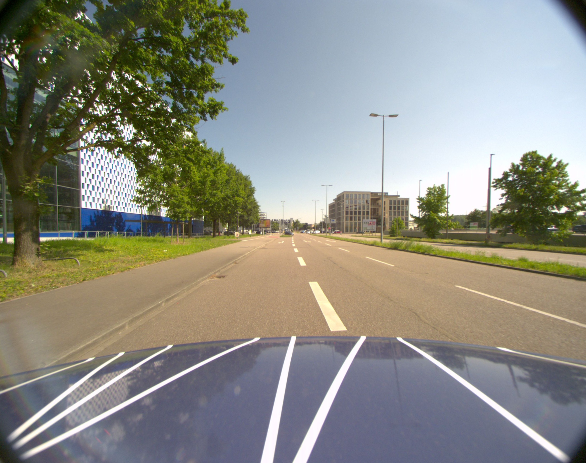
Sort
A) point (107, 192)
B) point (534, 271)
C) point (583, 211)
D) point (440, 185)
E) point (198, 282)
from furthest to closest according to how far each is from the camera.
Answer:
point (440, 185) → point (107, 192) → point (583, 211) → point (534, 271) → point (198, 282)

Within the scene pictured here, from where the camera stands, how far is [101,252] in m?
11.1

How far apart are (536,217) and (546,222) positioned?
3.02 ft

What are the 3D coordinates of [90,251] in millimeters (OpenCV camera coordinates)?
(-10145, 905, 10238)

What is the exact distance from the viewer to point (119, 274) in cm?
714

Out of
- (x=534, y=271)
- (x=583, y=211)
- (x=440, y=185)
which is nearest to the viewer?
(x=534, y=271)

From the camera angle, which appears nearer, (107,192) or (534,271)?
(534,271)

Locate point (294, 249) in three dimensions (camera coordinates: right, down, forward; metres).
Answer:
(0.06, 1.37, 17.92)

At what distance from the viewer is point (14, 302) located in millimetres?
4485

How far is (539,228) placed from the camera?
2240 centimetres

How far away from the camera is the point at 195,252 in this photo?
1357 centimetres

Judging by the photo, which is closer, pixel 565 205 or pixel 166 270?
pixel 166 270

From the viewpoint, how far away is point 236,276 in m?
7.87

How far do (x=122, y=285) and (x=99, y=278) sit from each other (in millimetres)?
1173

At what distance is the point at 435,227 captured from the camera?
38.4 m

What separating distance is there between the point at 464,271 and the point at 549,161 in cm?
2686

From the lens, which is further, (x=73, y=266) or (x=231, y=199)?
(x=231, y=199)

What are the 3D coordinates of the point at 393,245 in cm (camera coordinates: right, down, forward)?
(719, 87, 1488)

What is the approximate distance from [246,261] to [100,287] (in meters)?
6.51

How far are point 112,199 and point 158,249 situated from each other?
25.3 meters

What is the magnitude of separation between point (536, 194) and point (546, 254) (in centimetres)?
1211

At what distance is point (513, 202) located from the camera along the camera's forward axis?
2292 centimetres

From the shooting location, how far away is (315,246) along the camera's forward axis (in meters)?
19.8
